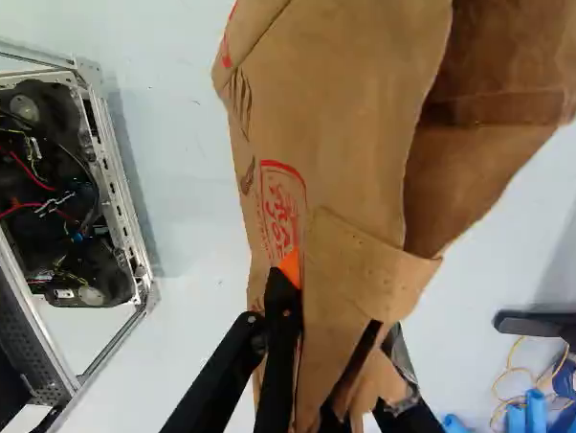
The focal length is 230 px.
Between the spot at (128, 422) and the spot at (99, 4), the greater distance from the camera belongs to the spot at (128, 422).
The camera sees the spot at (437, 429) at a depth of 73 millimeters.
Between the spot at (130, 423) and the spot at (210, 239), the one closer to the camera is the spot at (210, 239).
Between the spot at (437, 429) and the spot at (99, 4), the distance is 756 millimeters.
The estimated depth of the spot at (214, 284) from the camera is 667 millimeters.
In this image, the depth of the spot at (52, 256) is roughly 474 millimeters.
